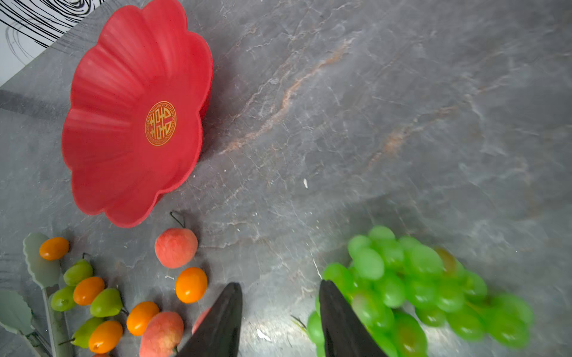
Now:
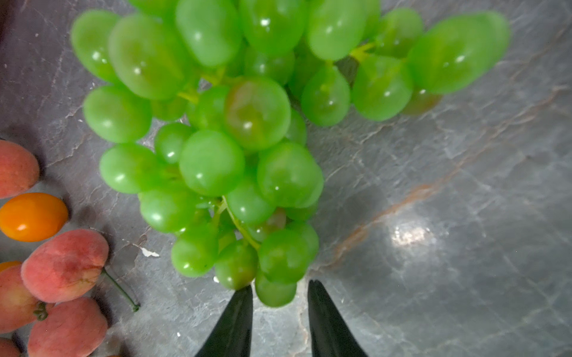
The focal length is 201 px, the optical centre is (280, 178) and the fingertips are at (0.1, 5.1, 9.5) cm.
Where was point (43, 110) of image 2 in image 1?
[212, 212]
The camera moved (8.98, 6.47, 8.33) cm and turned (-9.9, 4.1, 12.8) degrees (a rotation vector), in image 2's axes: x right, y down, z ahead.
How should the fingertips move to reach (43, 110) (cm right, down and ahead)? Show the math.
In image 1: (212, 212)
Lens distortion: small
Without the rotation = (212, 212) rotated by (9.9, -4.1, -12.8) degrees = (203, 193)
Parallax in x = 203 − 43 = 160 px
Pixels from centre = 203 − 280 = -77 px
Depth = (focal length × move right − pixels from centre × move ahead) / parallax = (201 × 8.98 − (-77) × 8.33) / 160 = (1804.98 − (-641.41)) / 160 = 2446.39 / 160 = 15.3 cm
Right of the camera ≈ -18.1 cm
Down from the camera ≈ -4.8 cm
Offset = (right, down, depth) − fingertips = (-18.1, -4.8, 15.3) − (0.1, 5.1, 9.5) = (-18.2, -9.9, 5.8) cm
Between the fingers? no
